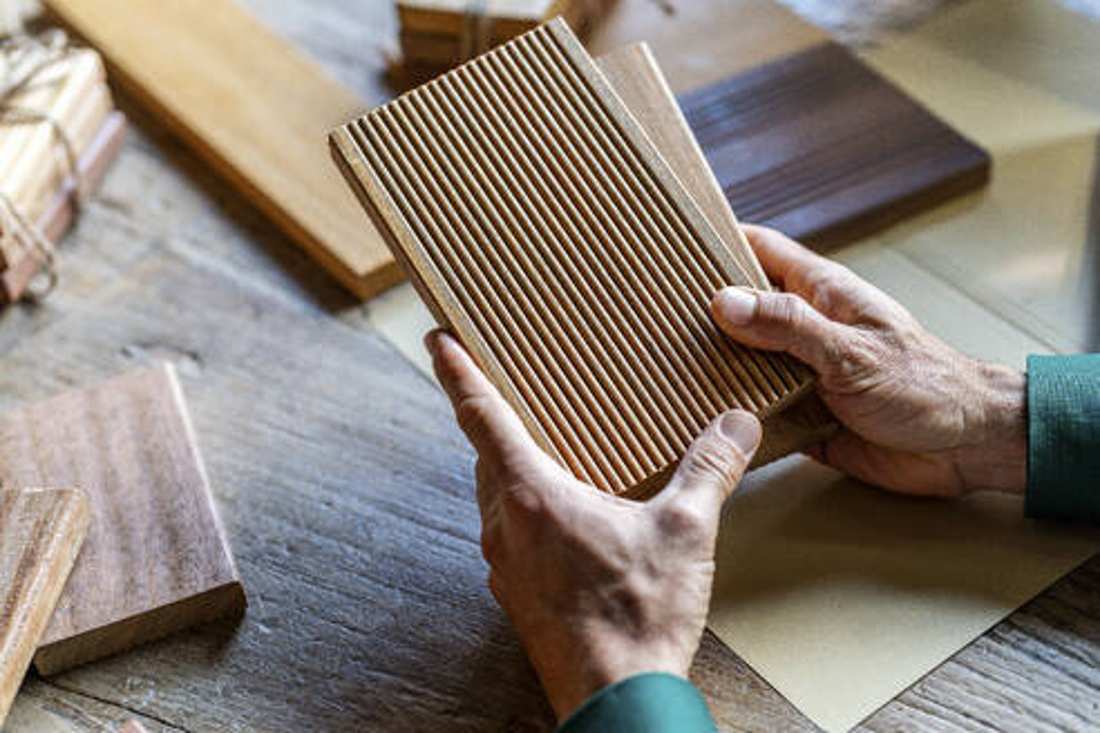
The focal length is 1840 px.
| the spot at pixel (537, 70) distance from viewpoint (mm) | 641 |
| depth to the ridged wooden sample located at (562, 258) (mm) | 615 |
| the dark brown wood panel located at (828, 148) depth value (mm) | 779 |
